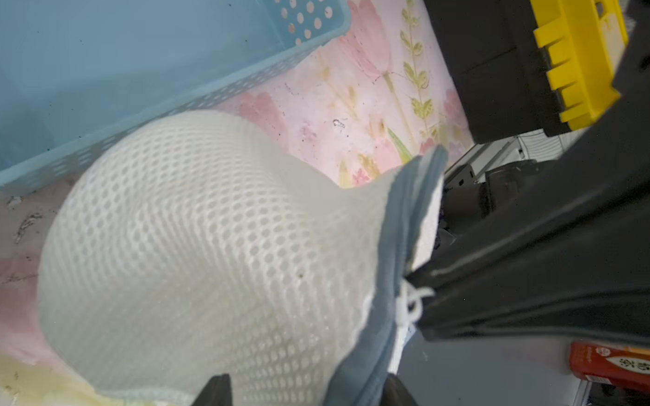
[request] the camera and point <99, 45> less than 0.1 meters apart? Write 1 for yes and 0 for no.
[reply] 0
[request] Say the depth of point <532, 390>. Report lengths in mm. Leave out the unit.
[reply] 572
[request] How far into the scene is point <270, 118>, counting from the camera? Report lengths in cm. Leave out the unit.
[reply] 32.4
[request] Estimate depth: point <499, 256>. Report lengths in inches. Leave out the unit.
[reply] 2.7
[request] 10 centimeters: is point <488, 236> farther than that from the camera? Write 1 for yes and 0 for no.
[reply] 0
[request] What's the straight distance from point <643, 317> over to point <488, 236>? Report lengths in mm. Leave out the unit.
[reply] 46
